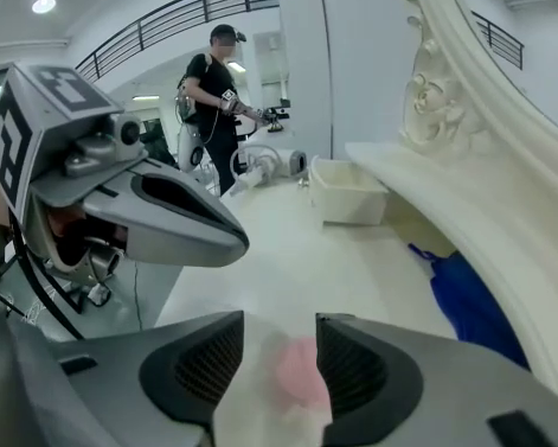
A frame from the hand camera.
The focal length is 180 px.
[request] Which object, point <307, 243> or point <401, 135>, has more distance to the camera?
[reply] point <401, 135>
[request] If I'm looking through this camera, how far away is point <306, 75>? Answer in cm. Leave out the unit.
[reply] 88.5
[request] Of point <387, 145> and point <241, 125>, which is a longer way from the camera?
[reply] point <241, 125>
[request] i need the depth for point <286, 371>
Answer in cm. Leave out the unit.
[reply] 11.4
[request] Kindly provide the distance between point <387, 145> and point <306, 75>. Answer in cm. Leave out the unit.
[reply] 88.9
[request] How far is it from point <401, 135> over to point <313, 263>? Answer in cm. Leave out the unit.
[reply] 33.4
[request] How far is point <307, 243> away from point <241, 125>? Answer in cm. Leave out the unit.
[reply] 250.0
